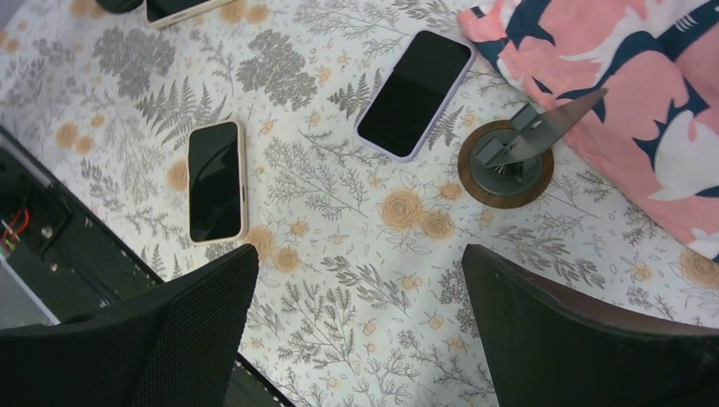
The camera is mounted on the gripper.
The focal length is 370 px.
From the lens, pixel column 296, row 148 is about 44 centimeters away.
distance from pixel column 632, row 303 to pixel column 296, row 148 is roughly 38 centimeters
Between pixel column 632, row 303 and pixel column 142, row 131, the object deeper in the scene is pixel column 142, row 131.
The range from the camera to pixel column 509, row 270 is 11 centimeters.
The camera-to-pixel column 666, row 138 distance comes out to 29 centimeters.
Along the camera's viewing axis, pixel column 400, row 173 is 41 centimeters out.
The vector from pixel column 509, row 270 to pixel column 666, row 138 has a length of 28 centimeters.
